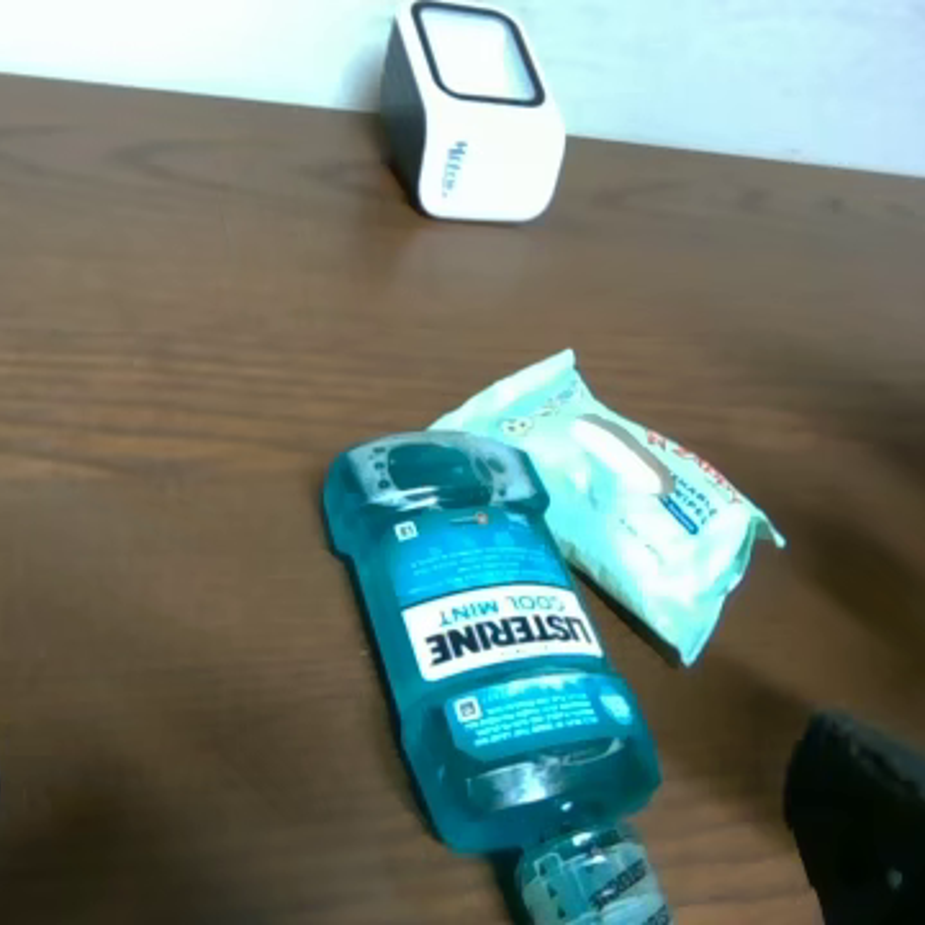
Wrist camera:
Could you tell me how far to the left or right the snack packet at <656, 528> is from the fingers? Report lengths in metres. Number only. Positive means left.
-0.093
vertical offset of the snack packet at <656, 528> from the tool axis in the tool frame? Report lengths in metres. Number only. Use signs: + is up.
-0.074
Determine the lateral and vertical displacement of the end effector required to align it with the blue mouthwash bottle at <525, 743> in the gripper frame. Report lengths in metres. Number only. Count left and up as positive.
(-0.036, -0.084)
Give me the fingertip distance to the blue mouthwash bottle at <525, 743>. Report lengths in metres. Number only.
0.126
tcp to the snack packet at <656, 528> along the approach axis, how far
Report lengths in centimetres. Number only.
17.7
